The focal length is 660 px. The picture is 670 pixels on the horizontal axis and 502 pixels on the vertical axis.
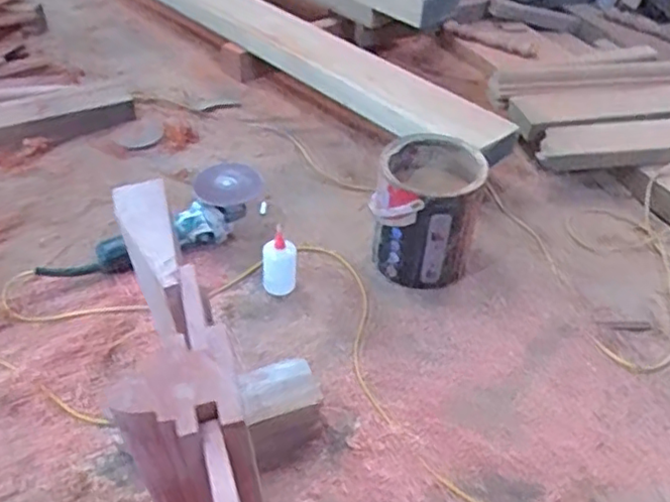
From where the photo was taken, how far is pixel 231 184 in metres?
1.189

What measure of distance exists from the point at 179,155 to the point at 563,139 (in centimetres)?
81.7

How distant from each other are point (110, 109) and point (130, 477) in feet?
2.963

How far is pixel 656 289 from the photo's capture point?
115.0 centimetres

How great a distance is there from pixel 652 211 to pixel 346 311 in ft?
2.140

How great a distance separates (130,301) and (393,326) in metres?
0.421

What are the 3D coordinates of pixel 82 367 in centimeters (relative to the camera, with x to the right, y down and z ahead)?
(-36.6, 16.9, 95.6)

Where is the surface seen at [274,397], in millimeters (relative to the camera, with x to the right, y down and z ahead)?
(-78, 190, 854)

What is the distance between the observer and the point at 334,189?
1.379 m

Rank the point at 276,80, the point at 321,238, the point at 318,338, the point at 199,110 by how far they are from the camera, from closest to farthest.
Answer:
the point at 318,338 → the point at 321,238 → the point at 199,110 → the point at 276,80

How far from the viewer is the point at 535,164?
1.400 meters

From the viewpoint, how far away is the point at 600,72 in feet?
5.177

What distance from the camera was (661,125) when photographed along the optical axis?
1413mm

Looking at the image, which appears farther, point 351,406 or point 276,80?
point 276,80

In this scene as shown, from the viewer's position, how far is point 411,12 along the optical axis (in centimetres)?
160.7

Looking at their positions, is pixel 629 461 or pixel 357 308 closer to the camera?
pixel 629 461

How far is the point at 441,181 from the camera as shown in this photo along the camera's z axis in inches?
45.34

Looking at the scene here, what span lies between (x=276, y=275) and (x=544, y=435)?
0.481m

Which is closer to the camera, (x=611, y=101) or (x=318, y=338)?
(x=318, y=338)

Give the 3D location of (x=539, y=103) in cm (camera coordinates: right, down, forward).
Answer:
(45.8, -33.2, 147.9)

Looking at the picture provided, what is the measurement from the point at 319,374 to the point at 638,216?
2.408ft

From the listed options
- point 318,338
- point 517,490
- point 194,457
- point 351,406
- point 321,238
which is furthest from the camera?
point 321,238

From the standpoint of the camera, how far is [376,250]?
1.144 m
